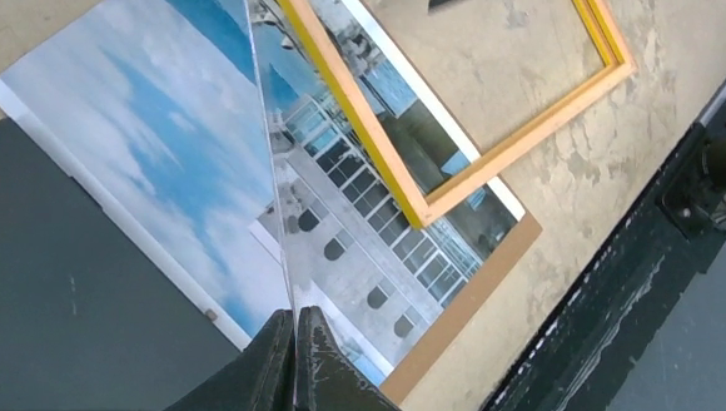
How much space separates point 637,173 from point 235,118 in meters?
0.465

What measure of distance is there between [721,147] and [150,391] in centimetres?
66.7

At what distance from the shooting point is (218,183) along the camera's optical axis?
0.442 metres

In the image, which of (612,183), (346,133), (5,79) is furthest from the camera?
(612,183)

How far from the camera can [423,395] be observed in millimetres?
503

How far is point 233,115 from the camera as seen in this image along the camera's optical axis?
45.2 centimetres

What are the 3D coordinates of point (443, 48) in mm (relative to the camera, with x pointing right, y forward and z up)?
(79, 550, 156)

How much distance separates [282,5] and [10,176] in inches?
10.31

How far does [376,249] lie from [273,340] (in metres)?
0.384

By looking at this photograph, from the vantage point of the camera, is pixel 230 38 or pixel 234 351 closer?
pixel 234 351

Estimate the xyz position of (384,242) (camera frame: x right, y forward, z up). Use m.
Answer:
(0.019, 0.499, -0.034)

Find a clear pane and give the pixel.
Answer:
[262,110]

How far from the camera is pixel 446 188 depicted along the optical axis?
516mm

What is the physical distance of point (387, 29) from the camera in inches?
20.66

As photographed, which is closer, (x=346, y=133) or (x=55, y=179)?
(x=55, y=179)

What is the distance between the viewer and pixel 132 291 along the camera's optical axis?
0.372m

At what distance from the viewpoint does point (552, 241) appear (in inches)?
22.95

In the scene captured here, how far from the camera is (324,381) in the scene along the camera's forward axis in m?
0.089
